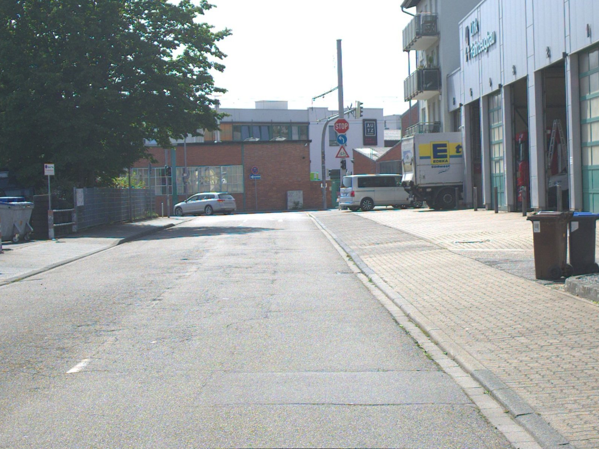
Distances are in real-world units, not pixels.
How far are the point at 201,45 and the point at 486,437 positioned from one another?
46.5 m

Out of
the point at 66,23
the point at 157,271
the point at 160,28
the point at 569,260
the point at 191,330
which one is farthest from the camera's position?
the point at 160,28

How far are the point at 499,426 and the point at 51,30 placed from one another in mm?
44219

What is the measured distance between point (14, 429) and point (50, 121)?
4253cm

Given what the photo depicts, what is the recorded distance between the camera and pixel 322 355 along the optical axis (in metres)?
11.7

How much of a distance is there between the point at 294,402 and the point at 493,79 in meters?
46.0

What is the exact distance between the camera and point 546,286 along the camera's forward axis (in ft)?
54.4

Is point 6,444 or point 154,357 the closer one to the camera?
point 6,444

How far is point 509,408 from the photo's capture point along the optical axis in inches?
348

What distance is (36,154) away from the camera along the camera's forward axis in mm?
52257

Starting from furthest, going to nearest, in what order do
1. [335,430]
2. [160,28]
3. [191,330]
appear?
1. [160,28]
2. [191,330]
3. [335,430]

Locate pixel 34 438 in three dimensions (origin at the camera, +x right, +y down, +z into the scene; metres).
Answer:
(-1.65, 1.32, 8.00)

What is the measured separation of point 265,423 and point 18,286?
13524 mm

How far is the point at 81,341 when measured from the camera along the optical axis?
42.7ft

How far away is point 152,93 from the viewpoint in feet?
164

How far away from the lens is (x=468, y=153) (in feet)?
198

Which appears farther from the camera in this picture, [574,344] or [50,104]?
[50,104]

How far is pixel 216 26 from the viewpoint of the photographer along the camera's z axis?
52.3 metres

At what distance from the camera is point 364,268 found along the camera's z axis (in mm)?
23716

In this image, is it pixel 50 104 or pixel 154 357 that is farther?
pixel 50 104

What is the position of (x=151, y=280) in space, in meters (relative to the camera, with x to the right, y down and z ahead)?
(-2.48, 0.93, 21.48)

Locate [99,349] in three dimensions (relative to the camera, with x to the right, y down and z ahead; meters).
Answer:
(-1.92, 1.20, 12.33)

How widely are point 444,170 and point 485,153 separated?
212 cm
